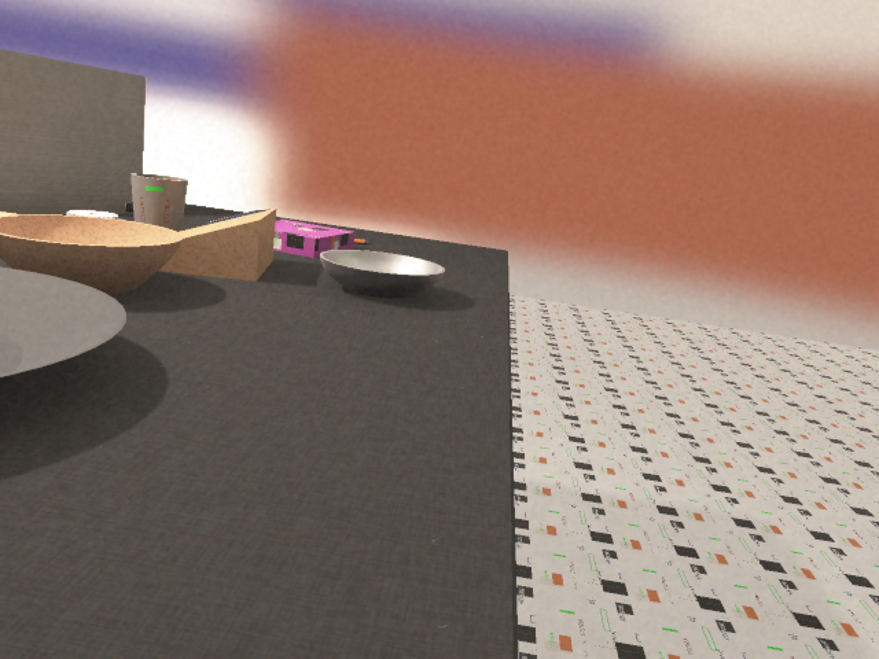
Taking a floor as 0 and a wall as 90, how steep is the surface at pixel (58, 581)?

Approx. 0°

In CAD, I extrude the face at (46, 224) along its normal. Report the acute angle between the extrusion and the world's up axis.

Approx. 65°

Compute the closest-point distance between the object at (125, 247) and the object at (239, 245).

Approx. 2.1 cm

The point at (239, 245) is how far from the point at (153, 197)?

Approx. 17.7 cm

